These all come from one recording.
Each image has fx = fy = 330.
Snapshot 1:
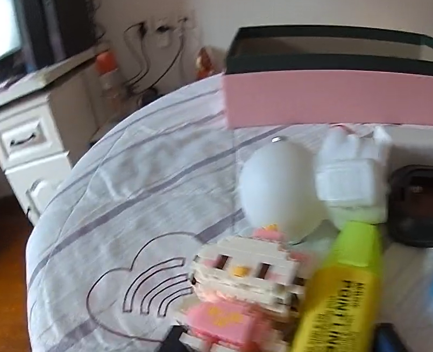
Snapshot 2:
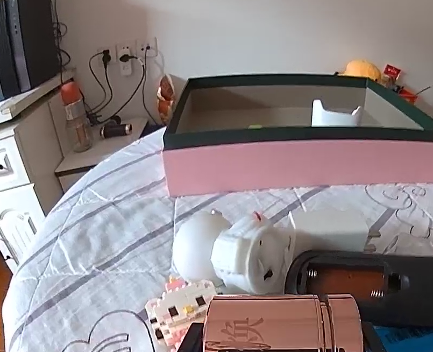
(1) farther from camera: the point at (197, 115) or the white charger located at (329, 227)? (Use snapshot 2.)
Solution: The farther one is the point at (197, 115).
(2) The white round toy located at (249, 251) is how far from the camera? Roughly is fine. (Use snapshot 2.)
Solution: That's 0.17 meters.
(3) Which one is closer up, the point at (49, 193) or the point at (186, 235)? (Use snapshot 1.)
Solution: The closer one is the point at (186, 235).
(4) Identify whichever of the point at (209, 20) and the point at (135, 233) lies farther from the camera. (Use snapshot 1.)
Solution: The farther one is the point at (209, 20).
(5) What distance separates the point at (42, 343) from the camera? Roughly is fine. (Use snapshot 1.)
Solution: About 0.12 meters.
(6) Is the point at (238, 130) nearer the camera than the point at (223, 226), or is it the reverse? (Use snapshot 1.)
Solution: the point at (223, 226)
